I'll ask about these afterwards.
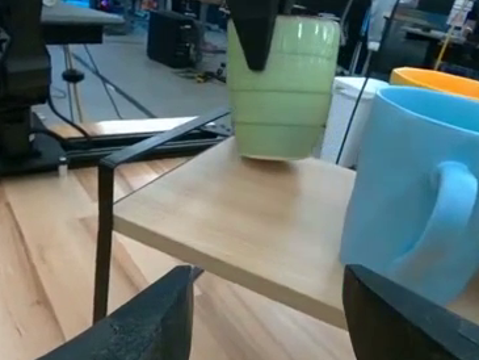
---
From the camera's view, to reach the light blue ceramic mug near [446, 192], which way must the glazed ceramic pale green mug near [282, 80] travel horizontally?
right
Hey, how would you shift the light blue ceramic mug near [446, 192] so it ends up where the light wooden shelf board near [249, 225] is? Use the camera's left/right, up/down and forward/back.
left by 7.2 cm, then down by 1.7 cm, then forward by 11.1 cm
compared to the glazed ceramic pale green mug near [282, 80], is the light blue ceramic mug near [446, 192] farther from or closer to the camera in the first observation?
closer
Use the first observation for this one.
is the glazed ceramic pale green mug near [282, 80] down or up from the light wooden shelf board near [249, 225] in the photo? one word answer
up
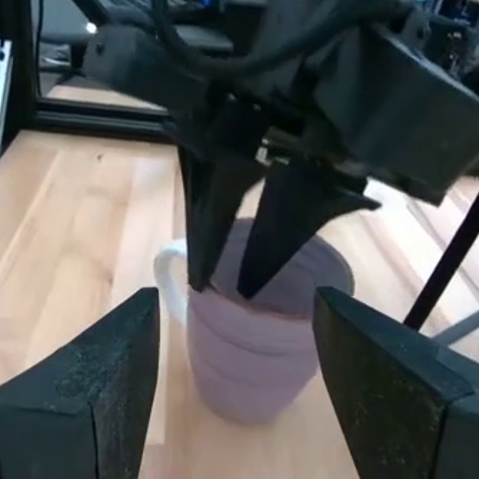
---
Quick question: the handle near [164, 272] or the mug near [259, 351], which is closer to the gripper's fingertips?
the mug
